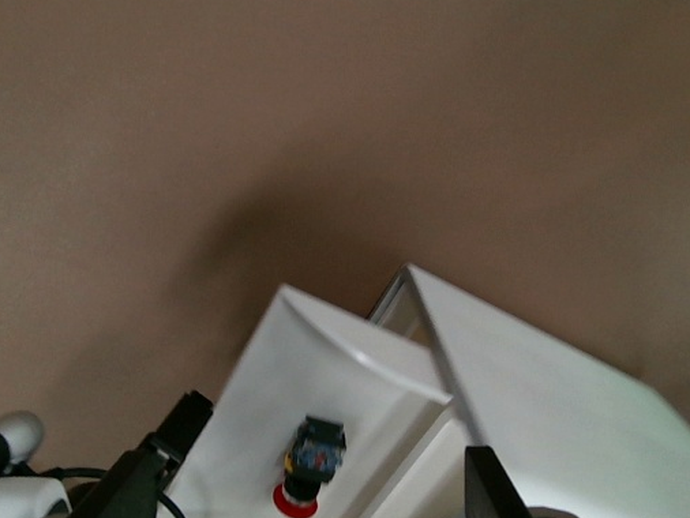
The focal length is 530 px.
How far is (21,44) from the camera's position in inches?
16.79

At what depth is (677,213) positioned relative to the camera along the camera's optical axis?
1.772ft

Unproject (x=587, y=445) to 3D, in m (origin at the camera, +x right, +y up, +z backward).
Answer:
(0.169, -0.130, -0.365)

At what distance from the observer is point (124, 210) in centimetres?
49.4

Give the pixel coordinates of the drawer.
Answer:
[315,345]

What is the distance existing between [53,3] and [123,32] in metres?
0.054

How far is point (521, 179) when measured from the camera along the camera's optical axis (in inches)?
20.09

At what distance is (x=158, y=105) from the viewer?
0.456 metres

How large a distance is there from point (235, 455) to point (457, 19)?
415 millimetres

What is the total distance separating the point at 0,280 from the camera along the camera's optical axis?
51.6 cm

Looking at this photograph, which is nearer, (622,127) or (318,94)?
(318,94)

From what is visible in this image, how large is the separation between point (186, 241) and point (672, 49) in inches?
18.90

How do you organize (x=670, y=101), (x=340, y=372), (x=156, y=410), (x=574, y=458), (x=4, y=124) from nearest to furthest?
(x=574, y=458) → (x=340, y=372) → (x=4, y=124) → (x=670, y=101) → (x=156, y=410)

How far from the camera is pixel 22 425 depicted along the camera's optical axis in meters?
0.380

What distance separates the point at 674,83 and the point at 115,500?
55.0cm

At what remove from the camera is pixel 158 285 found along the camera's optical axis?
1.740 ft

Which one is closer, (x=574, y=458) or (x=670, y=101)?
(x=574, y=458)

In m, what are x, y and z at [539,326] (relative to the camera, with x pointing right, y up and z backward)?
(0.218, -0.076, -0.589)
